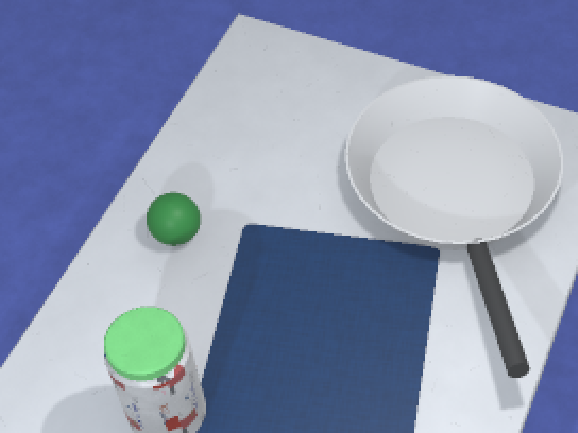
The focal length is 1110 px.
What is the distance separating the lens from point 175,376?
97.8 cm

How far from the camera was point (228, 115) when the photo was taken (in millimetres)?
1324

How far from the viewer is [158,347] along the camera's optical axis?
3.192 ft

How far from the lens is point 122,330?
3.233ft

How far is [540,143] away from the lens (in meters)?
1.240

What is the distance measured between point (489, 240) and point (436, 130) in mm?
194

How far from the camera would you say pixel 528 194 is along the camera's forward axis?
1226mm

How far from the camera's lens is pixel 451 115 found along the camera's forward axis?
130.0 cm

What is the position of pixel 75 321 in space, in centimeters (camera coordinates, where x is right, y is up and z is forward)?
(-21.6, -10.8, 116.5)

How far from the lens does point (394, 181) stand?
124.7 centimetres

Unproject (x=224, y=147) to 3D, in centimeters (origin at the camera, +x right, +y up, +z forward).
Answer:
(-7.3, 7.9, 129.5)

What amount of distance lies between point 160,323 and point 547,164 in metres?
0.488

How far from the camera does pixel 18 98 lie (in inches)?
104.52

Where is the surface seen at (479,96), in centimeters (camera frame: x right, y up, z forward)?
(22.1, 14.0, 128.4)
